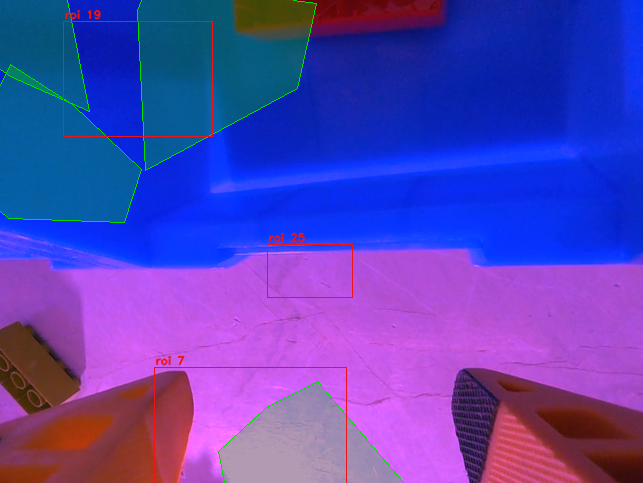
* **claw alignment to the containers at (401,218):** 0.018 m to the right and 0.037 m up
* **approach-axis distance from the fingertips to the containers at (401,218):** 0.018 m
